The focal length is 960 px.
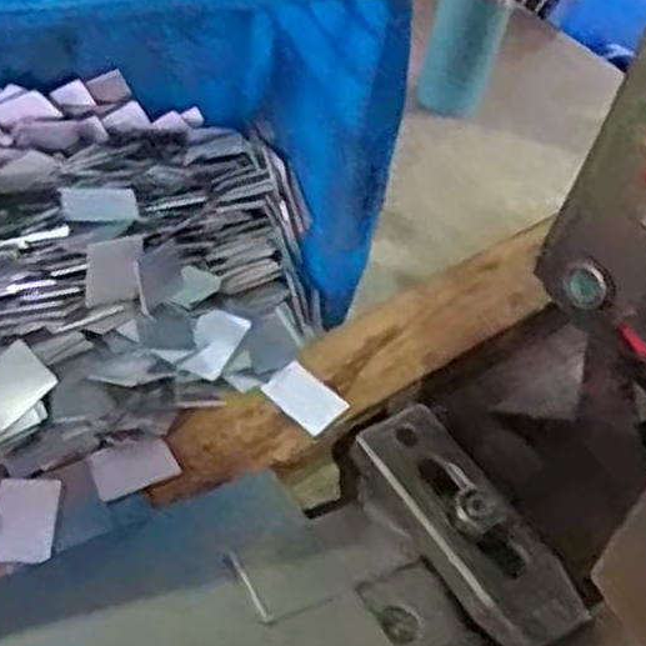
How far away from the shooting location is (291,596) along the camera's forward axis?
1.726 ft

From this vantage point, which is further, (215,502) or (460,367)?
(460,367)

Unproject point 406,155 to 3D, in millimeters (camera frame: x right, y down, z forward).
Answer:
(73, -147, 844)

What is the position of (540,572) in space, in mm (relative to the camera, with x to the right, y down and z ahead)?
(104, 119, 510)

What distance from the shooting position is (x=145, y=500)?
1.842ft

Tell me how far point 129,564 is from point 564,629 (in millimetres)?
217

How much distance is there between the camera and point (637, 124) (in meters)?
0.563

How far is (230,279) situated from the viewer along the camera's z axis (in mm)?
650

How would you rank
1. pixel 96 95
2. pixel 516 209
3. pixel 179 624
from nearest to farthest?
pixel 179 624
pixel 96 95
pixel 516 209

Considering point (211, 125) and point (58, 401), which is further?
point (211, 125)

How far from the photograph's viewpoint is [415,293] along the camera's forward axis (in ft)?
2.332

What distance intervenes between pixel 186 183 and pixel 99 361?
5.84 inches

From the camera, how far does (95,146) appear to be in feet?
2.086

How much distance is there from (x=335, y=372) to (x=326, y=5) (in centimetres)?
25.2

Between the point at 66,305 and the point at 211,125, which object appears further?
the point at 211,125

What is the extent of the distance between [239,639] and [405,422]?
146mm

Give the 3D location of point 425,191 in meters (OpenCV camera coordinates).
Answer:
(0.087, -0.113, 0.829)

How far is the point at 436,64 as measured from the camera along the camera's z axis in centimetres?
88.5

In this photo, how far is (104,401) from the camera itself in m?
0.570

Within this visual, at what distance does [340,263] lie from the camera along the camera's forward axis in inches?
24.55

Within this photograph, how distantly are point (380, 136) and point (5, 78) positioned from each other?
248 millimetres

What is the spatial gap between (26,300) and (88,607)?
17.8 cm

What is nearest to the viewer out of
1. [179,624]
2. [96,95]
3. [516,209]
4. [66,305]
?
[179,624]
